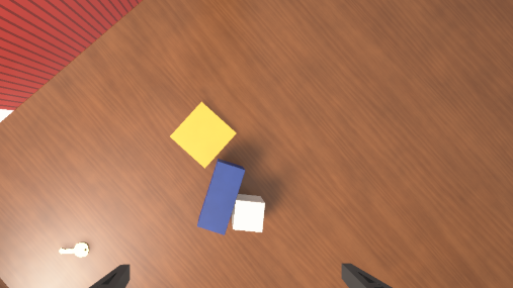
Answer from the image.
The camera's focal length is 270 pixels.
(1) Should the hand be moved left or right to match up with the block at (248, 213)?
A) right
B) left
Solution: A
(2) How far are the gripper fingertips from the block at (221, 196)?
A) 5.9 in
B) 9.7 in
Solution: B
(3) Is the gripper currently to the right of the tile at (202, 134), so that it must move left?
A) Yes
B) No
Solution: A
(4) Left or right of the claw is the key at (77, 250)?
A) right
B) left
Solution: B
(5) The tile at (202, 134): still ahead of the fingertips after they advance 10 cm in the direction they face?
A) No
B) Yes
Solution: B
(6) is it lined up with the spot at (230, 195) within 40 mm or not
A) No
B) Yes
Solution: B
